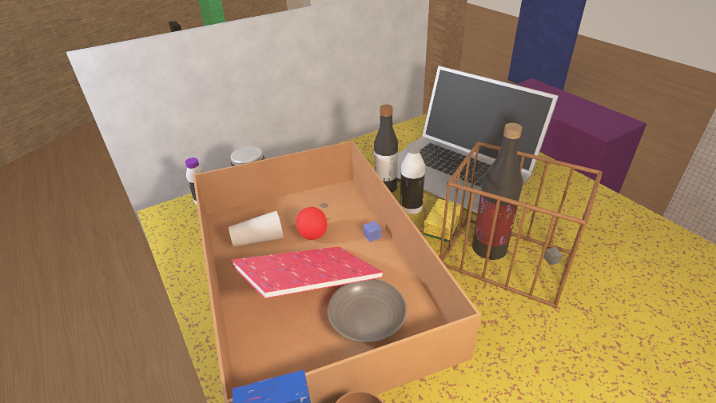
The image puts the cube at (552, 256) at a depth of 94 cm.
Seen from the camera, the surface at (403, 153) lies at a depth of 131 cm.
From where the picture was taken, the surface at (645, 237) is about 101 cm away.
